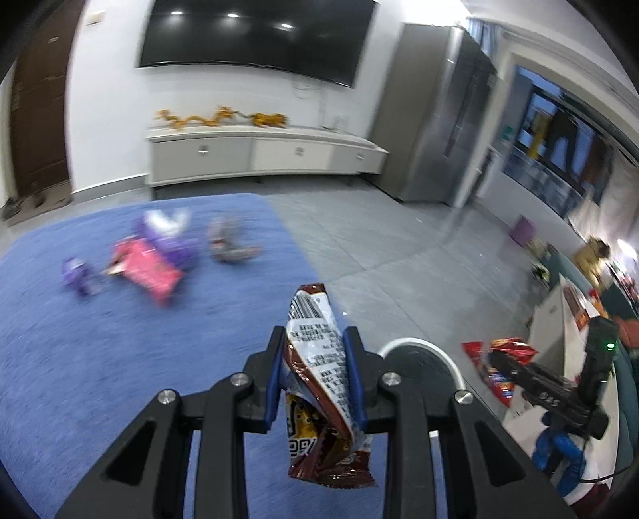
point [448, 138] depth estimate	173 centimetres.
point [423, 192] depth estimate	209 centimetres.
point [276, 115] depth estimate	140 centimetres.
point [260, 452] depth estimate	15 centimetres.
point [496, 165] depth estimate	281 centimetres.
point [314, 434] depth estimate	9 centimetres.
